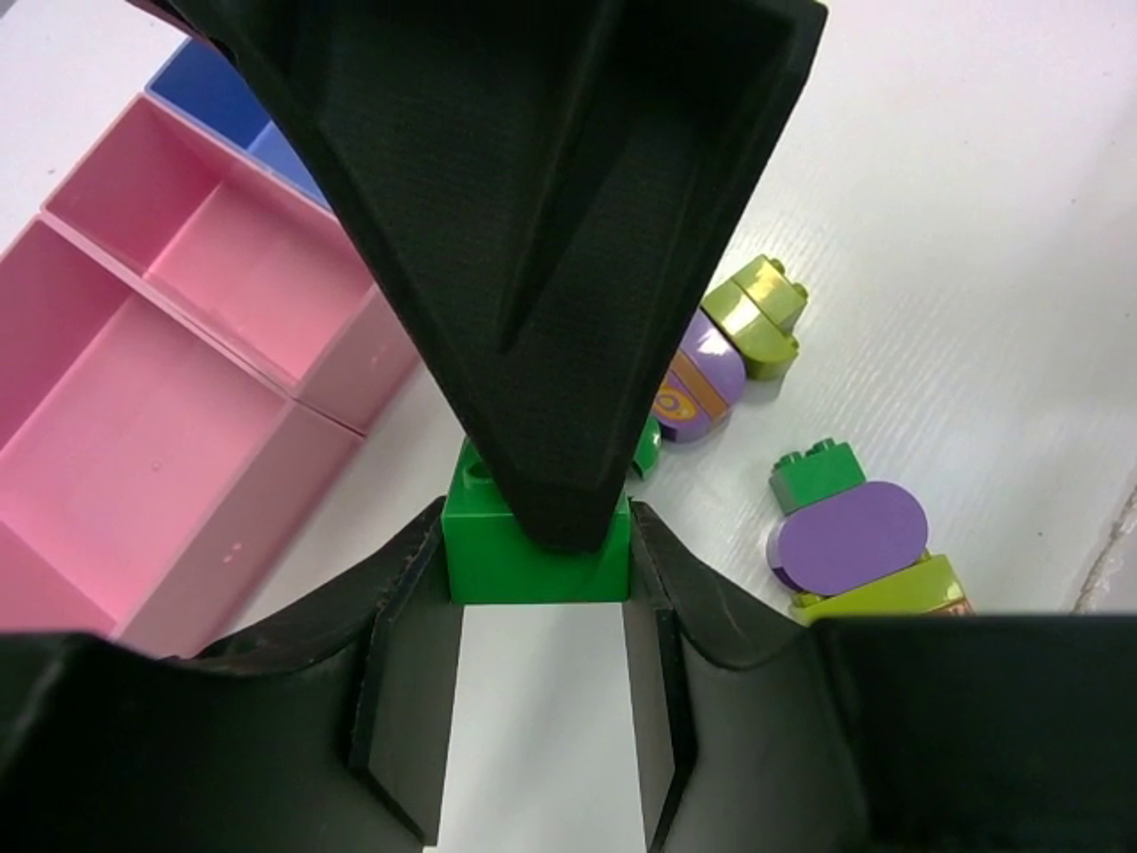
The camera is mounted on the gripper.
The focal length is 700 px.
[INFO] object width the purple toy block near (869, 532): 37 mm
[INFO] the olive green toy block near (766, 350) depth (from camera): 312 mm
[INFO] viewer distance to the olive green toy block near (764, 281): 318 mm
